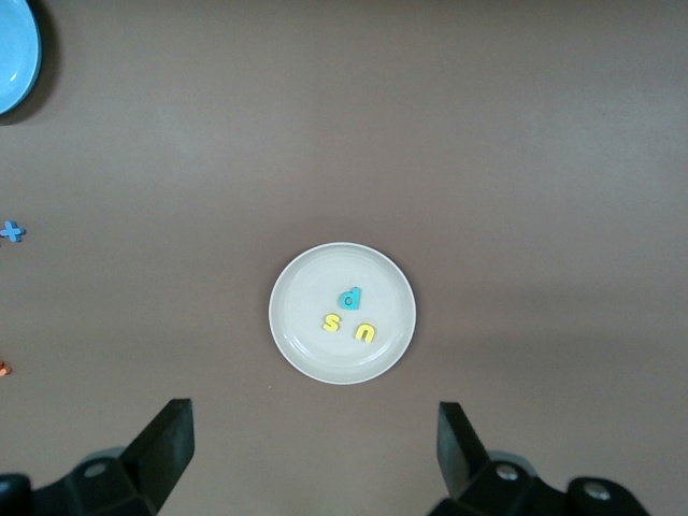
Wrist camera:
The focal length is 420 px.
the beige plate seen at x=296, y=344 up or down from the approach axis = down
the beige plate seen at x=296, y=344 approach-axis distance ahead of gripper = 16.2 inches
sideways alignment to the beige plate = 2.2 inches to the left
